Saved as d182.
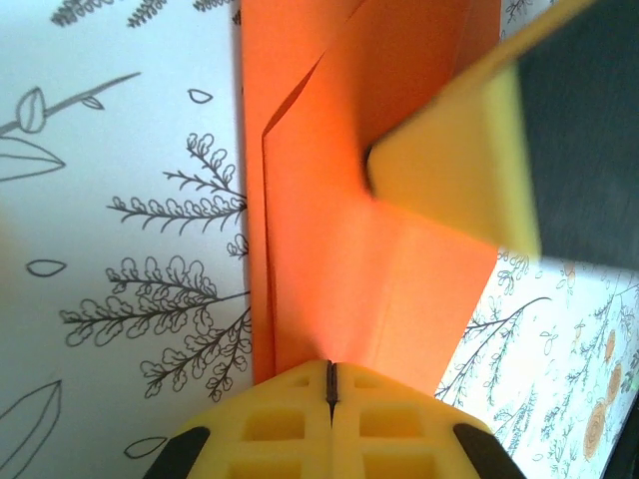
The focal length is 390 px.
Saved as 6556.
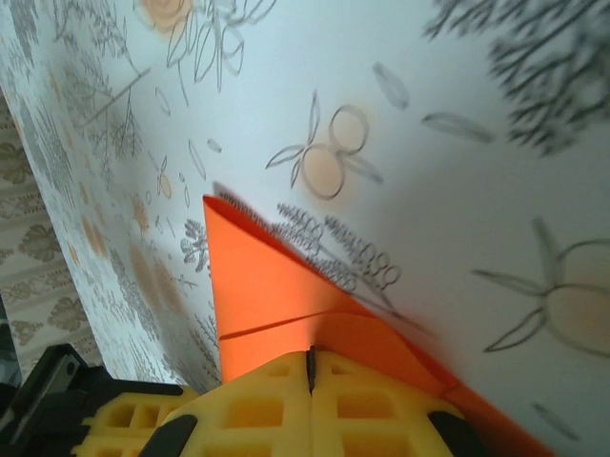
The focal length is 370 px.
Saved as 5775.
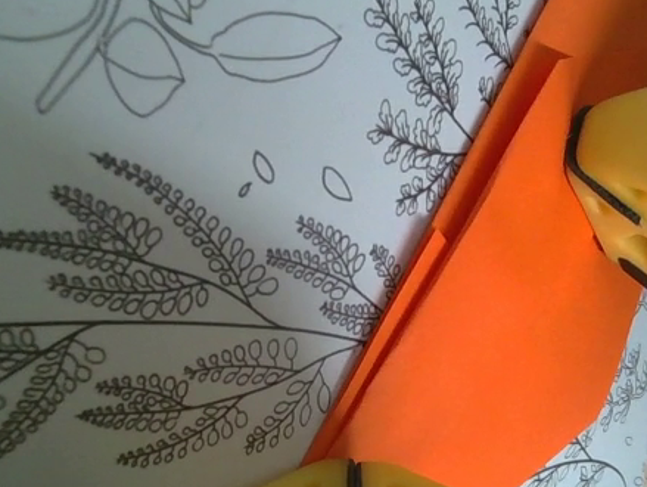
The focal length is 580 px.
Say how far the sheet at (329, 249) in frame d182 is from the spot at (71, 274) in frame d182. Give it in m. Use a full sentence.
The estimated distance from the spot at (71, 274) in frame d182 to the sheet at (329, 249) in frame d182 is 0.052 m.
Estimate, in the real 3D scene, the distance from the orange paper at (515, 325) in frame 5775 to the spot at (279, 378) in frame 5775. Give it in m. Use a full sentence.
The spot at (279, 378) in frame 5775 lies at a distance from the orange paper at (515, 325) in frame 5775 of about 0.061 m.
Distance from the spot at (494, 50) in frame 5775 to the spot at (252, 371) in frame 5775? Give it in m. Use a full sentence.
The spot at (494, 50) in frame 5775 lies at a distance from the spot at (252, 371) in frame 5775 of about 0.072 m.
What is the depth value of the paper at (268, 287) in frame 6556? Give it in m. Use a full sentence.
Looking through the camera, the paper at (268, 287) in frame 6556 is about 0.099 m away.
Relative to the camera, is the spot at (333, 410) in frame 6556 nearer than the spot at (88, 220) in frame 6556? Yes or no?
Yes.
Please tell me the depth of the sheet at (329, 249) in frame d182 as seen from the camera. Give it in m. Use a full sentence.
The picture puts the sheet at (329, 249) in frame d182 at a depth of 0.091 m.
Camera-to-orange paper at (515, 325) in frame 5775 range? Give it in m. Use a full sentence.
The distance from the camera to the orange paper at (515, 325) in frame 5775 is 0.120 m.
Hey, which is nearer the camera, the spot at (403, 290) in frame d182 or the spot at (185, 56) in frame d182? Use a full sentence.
Looking at the spot at (403, 290) in frame d182 and the spot at (185, 56) in frame d182, what sits nearer the lens is the spot at (185, 56) in frame d182.
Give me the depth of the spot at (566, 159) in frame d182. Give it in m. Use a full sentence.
Measured from the camera, the spot at (566, 159) in frame d182 is 0.062 m away.
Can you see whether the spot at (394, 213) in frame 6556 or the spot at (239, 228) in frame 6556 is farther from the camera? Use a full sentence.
Of the spot at (394, 213) in frame 6556 and the spot at (239, 228) in frame 6556, the one sitting further away is the spot at (239, 228) in frame 6556.
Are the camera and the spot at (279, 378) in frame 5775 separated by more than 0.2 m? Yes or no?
No.
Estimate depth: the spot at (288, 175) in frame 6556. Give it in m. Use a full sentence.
The scene depth at the spot at (288, 175) in frame 6556 is 0.081 m.
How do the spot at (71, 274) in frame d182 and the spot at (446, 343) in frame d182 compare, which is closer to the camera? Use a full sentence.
Of the spot at (71, 274) in frame d182 and the spot at (446, 343) in frame d182, the lower depth value goes to the spot at (71, 274) in frame d182.
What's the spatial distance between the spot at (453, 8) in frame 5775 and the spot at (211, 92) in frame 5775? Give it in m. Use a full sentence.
The segment joining the spot at (453, 8) in frame 5775 and the spot at (211, 92) in frame 5775 has a length of 0.049 m.
